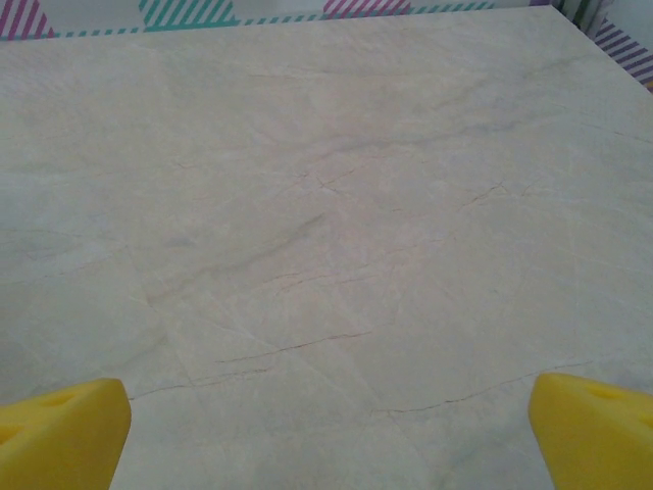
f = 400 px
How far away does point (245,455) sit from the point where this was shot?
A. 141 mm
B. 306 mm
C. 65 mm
A
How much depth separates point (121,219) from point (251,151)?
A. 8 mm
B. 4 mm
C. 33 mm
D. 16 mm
C
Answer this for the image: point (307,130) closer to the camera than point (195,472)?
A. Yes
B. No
B
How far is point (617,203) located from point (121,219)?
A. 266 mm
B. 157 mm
A
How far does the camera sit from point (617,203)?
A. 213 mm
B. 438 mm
A
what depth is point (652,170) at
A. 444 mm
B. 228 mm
B
